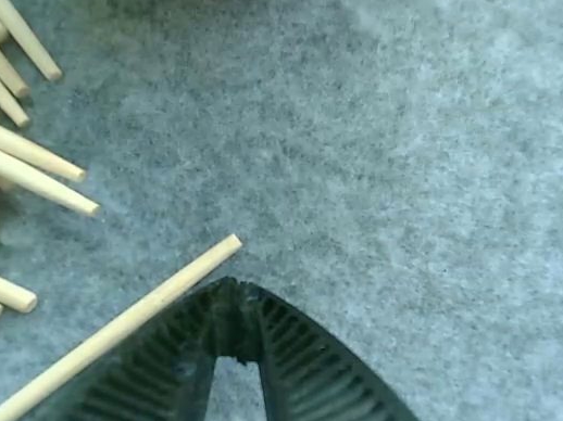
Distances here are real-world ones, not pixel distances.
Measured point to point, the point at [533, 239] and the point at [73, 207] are 13.0 centimeters apart.
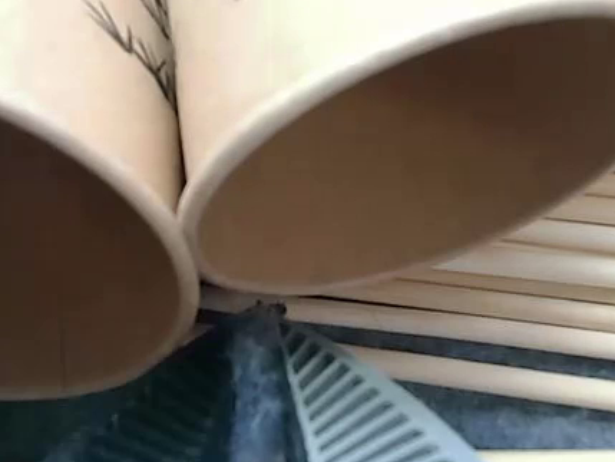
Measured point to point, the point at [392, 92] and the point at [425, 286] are 4.1 centimeters apart.
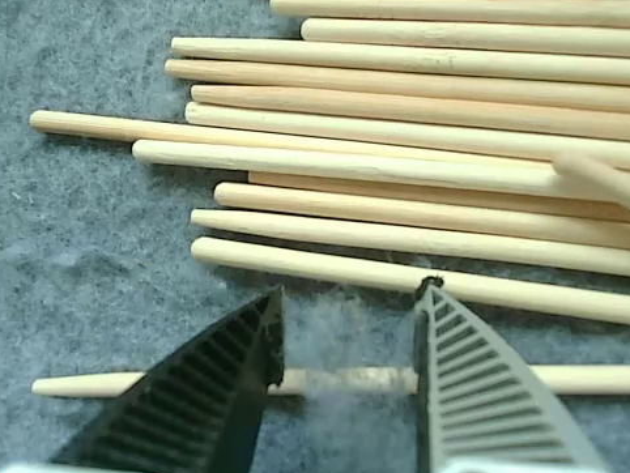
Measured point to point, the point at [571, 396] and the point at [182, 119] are 11.0 centimeters apart.
